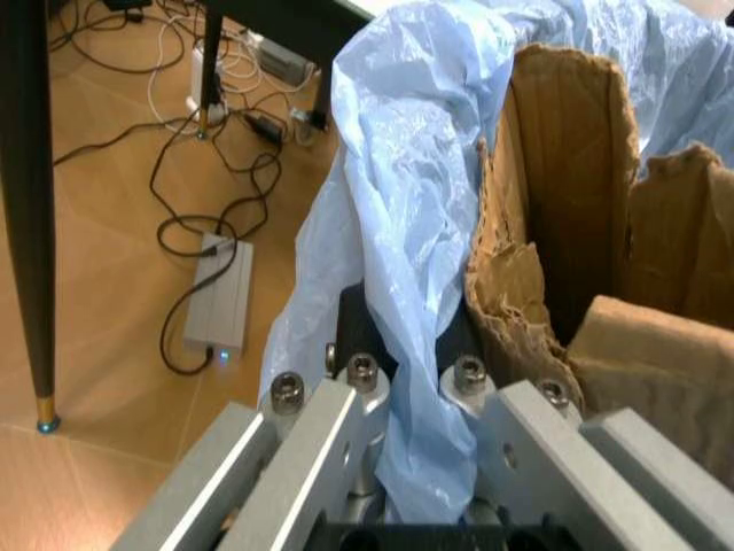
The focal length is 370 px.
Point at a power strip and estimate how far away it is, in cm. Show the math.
Position in the image: (218, 301)
Edges: (197, 288), (248, 296)
Span in the image = √((248 - 197)² + (296 - 288)²) = 52 px
Real span ≈ 12.3 cm
Depth = focal length · real span / span in the image = 370 · 12.3 / 52 = 87.5 cm
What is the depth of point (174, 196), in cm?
106.3
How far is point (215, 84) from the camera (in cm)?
117.9
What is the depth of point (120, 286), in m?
0.889
